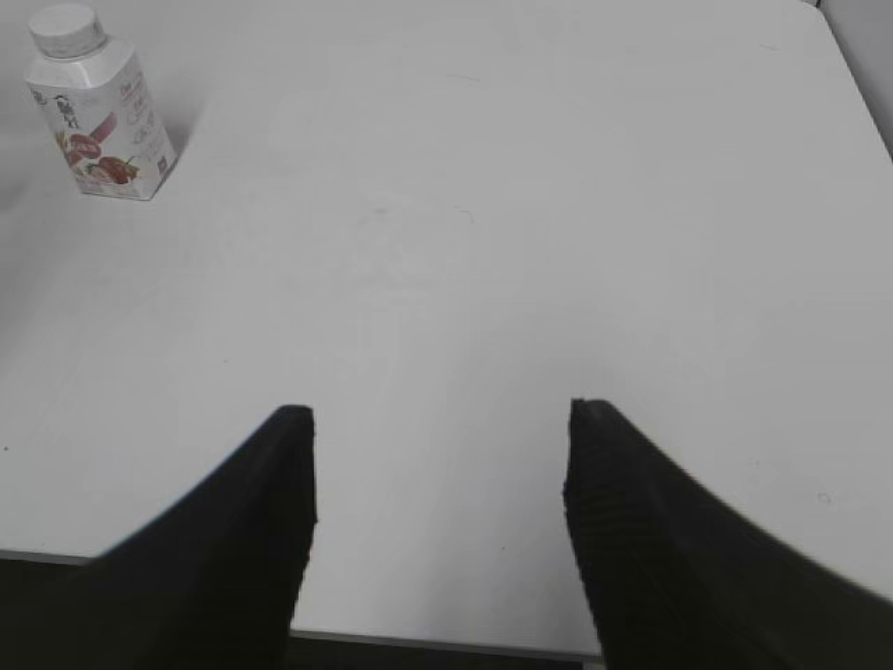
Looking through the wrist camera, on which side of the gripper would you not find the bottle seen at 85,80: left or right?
right
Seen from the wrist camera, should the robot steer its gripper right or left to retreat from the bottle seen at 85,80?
right
